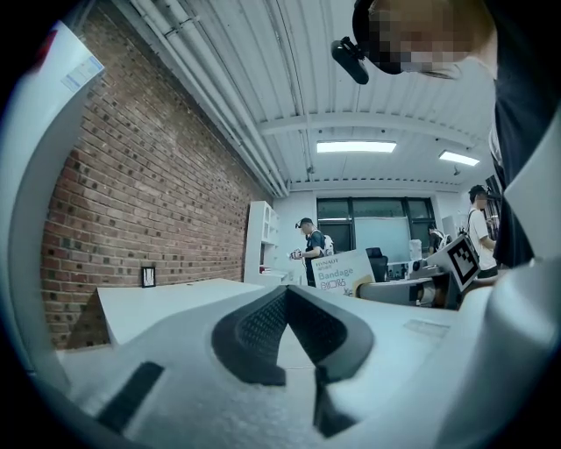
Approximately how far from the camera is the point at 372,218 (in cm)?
327.9

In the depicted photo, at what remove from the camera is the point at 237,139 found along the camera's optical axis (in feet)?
5.375

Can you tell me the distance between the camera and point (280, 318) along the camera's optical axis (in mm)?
92

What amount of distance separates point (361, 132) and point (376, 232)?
8.395ft

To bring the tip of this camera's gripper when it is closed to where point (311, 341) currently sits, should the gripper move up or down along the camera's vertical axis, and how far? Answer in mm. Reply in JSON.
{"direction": "down", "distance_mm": 27}

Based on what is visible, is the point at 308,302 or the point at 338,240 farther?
the point at 338,240

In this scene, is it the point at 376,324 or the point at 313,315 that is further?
the point at 313,315

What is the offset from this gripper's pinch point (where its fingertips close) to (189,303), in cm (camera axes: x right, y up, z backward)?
(-58.1, -44.2, -50.2)

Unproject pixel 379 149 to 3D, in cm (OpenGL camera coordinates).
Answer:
(138.7, 106.7, -157.4)

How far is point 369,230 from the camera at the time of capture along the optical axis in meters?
3.222

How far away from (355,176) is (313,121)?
83.59 inches

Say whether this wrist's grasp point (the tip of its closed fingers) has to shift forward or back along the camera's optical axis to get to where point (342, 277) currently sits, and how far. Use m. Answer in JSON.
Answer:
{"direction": "forward", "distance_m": 0.060}

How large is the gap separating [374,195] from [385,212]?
0.568 meters

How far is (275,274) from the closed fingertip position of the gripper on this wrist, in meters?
1.998

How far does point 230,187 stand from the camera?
1.788 m

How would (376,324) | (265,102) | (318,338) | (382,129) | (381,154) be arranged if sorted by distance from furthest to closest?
(381,154) > (382,129) > (265,102) > (318,338) > (376,324)

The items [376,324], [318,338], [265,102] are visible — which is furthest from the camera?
[265,102]

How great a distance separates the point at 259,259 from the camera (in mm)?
1944

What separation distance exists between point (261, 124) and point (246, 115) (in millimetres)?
562

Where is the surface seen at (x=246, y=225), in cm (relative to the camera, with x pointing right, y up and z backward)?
(-66.9, -7.7, -222.4)

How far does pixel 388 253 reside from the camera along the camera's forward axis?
2959 millimetres

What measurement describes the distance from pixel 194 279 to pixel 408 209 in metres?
5.028

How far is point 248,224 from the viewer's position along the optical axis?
2.134 meters

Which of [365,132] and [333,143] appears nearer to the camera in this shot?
[333,143]

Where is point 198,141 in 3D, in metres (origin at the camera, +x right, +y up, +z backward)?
(-0.944, 0.867, -1.153)

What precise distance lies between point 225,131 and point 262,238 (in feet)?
5.536

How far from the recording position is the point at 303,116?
5.244 feet
